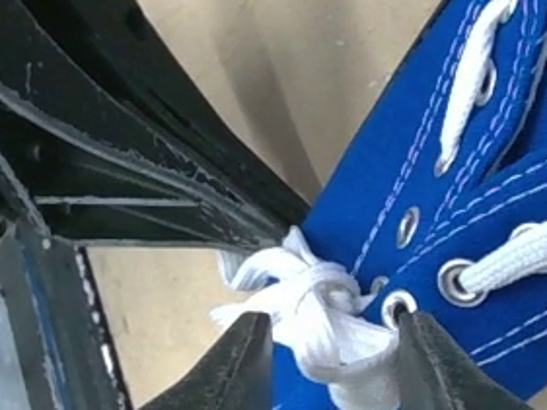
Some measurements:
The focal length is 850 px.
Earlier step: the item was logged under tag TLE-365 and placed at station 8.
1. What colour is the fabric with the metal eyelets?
The fabric is bright blue.
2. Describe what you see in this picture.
Dark gripper fingers are close to a bunched white lace on a blue fabric item with metal eyelets and pale stitching.
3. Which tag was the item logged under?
TLE-365
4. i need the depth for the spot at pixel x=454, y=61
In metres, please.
0.174
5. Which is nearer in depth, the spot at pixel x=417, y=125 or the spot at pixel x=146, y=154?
spot at pixel x=417, y=125
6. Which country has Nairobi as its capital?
Kenya
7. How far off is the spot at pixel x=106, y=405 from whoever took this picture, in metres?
0.415
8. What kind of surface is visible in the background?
A plain tan surface
